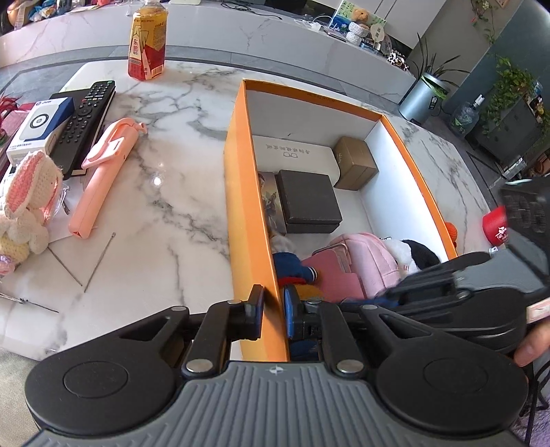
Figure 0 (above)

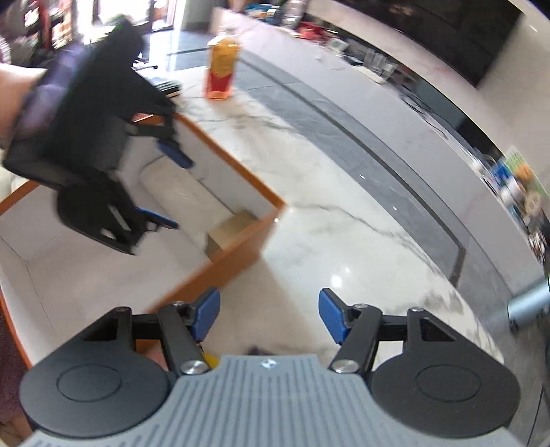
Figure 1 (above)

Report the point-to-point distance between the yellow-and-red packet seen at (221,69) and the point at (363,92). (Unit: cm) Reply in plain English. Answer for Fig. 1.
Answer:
Going straight from the yellow-and-red packet seen at (221,69) to the point at (363,92) covers 128.1 centimetres.
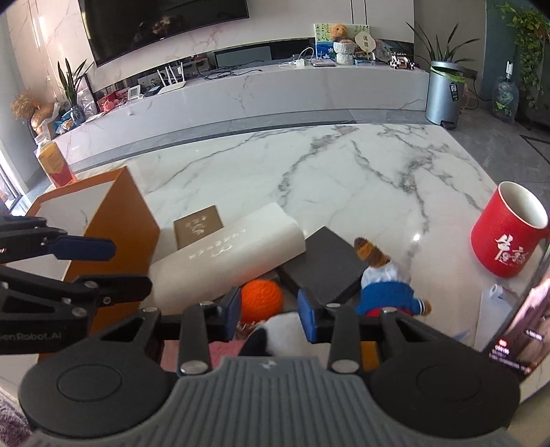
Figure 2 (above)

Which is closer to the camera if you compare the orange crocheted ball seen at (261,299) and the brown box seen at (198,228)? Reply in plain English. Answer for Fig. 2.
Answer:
Of the orange crocheted ball seen at (261,299) and the brown box seen at (198,228), the shallower in depth is the orange crocheted ball.
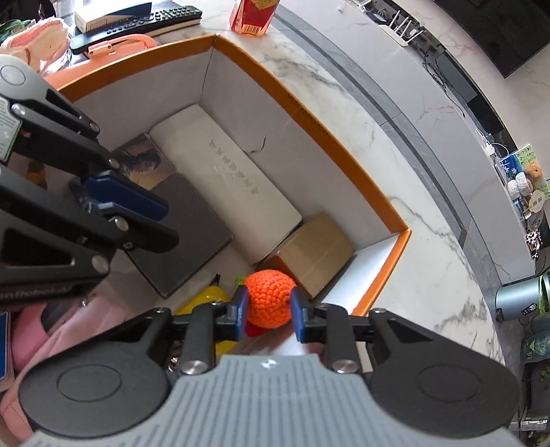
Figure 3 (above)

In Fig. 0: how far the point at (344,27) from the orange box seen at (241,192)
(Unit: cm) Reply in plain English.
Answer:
The point at (344,27) and the orange box seen at (241,192) are 196.2 centimetres apart.
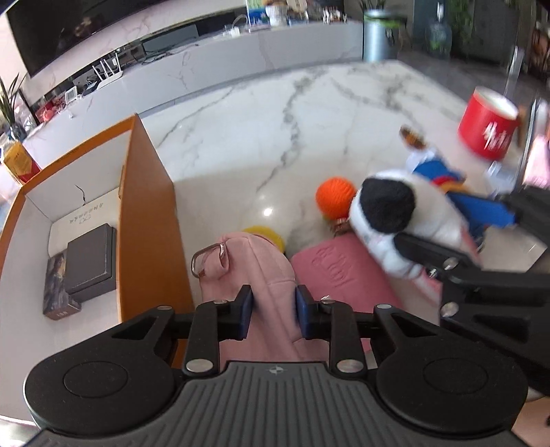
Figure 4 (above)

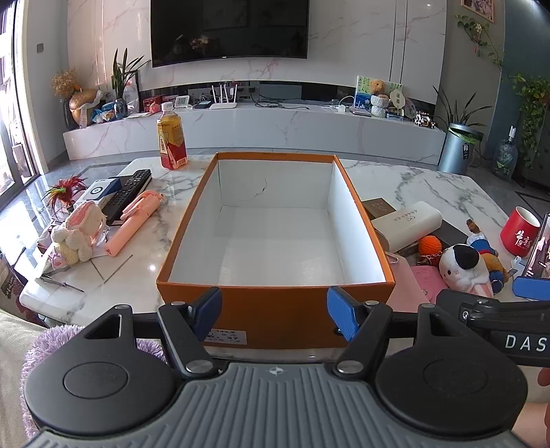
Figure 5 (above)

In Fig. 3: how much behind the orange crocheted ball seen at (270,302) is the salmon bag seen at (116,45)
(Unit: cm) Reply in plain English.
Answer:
The salmon bag seen at (116,45) sits deeper in the scene than the orange crocheted ball seen at (270,302), by 7.1 centimetres.
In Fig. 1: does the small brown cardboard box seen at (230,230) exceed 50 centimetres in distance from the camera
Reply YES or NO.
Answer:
NO
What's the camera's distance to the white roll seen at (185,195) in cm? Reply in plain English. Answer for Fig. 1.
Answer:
The white roll seen at (185,195) sits 33.3 centimetres from the camera.
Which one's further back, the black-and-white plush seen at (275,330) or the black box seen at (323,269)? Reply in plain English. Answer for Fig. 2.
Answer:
For the black-and-white plush seen at (275,330) versus the black box seen at (323,269), the deeper object is the black box.
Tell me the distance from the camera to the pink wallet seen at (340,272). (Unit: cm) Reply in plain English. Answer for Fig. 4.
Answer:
The pink wallet seen at (340,272) has a depth from the camera of 20.8 centimetres.
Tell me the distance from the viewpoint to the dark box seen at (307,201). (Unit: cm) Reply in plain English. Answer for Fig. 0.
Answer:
The depth of the dark box seen at (307,201) is 30.3 centimetres.
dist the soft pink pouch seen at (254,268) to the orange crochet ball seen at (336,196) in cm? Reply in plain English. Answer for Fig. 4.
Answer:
The orange crochet ball seen at (336,196) lies at a distance from the soft pink pouch seen at (254,268) of about 11.5 centimetres.
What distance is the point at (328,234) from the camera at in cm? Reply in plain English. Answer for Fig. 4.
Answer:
Measured from the camera, the point at (328,234) is 25.6 centimetres away.
